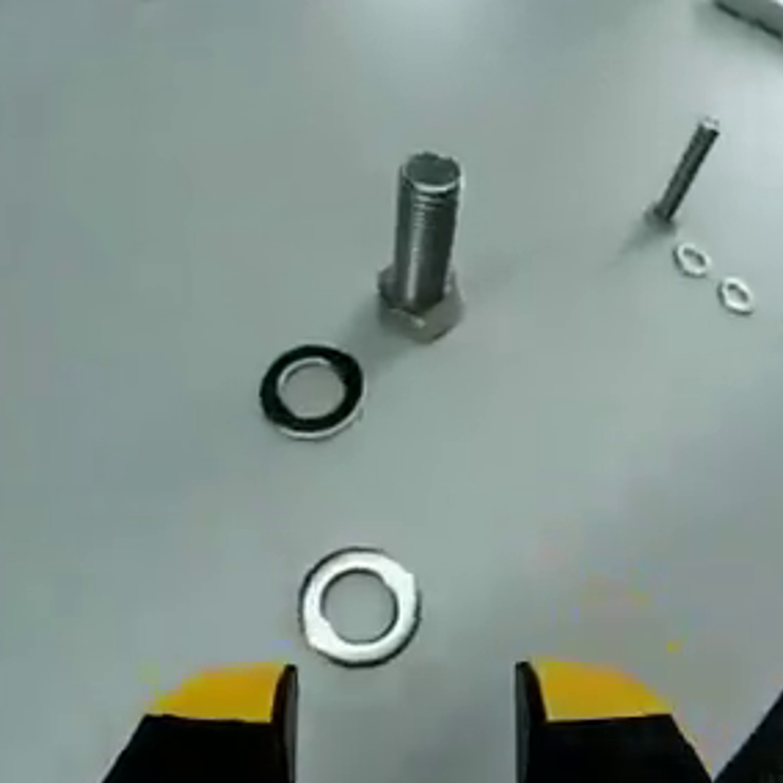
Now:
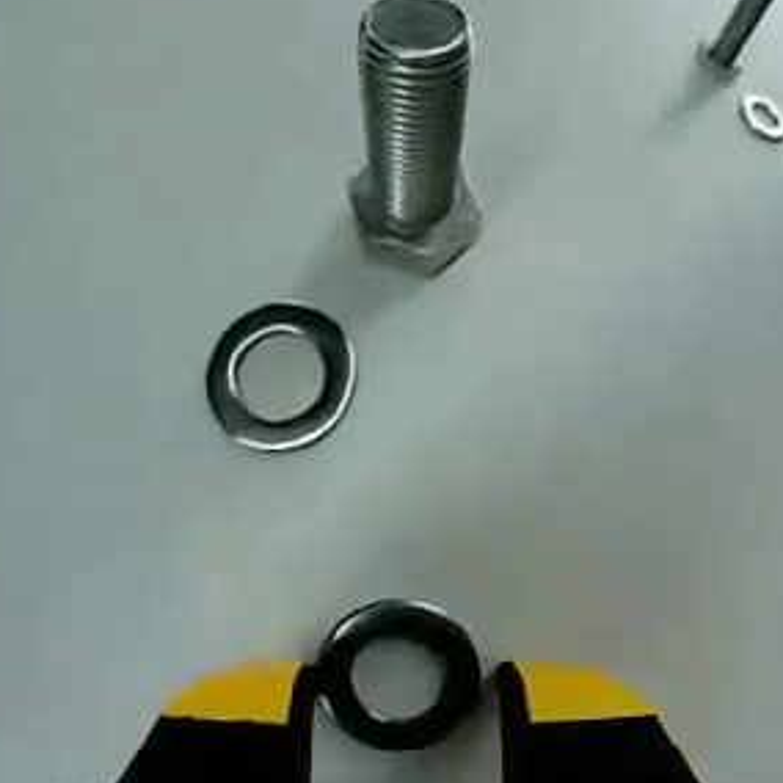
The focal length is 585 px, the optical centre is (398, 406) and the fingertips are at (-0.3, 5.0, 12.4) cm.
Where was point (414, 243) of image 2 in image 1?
[417, 318]
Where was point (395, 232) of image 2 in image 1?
[406, 309]
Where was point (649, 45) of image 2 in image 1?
[610, 201]
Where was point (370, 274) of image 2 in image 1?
[384, 335]
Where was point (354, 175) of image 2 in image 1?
[384, 268]
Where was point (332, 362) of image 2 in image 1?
[350, 386]
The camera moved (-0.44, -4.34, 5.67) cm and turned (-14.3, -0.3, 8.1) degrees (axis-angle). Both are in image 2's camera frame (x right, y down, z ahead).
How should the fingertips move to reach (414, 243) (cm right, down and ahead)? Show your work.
In image 1: (417, 318)
Lens distortion: small
Corrected for the turn = (417, 318) rotated by (14.3, 0.3, -8.1) degrees = (397, 158)
Disparity in y = 158 − 243 = -85 px
Pixels from centre = 158 − 406 = -248 px
Depth = (focal length × move down − pixels from centre × move ahead) / disparity = (585 × (-4.34) − (-248) × 5.67) / (-85) = (-2538.9 − (-1406.16)) / (-85) = -1132.74 / (-85) = 13.3 cm
Right of the camera = (x − centre x) × depth / focal length = (414 − 398) × 13.3 / 585 = 0.4 cm
Down from the camera = (y − centre y) × depth / focal length = (243 − 406) × 13.3 / 585 = -3.7 cm
Offset = (right, down, depth) − fingertips = (0.4, -3.7, 13.3) − (-0.3, 5.0, 12.4) = (0.7, -8.7, 0.9) cm
If I closed now, would that point be between the fingertips? no
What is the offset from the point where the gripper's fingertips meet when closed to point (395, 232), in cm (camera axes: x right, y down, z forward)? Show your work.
In image 1: (406, 309)
Lens distortion: small
Corrected for the turn = (406, 309) rotated by (14.3, 0.3, -8.1) degrees = (384, 149)
Disparity in y = 149 − 232 = -83 px
Pixels from centre = 149 − 406 = -257 px
Depth = (focal length × move down − pixels from centre × move ahead) / disparity = (585 × (-4.34) − (-257) × 5.67) / (-83) = (-2538.9 − (-1457.19)) / (-83) = -1081.71 / (-83) = 13.0 cm
Right of the camera = (x − centre x) × depth / focal length = (395 − 398) × 13.0 / 585 = -0.1 cm
Down from the camera = (y − centre y) × depth / focal length = (232 − 406) × 13.0 / 585 = -3.9 cm
Offset = (right, down, depth) − fingertips = (-0.1, -3.9, 13.0) − (-0.3, 5.0, 12.4) = (0.2, -8.9, 0.6) cm
If I closed now, would that point be between the fingertips? no
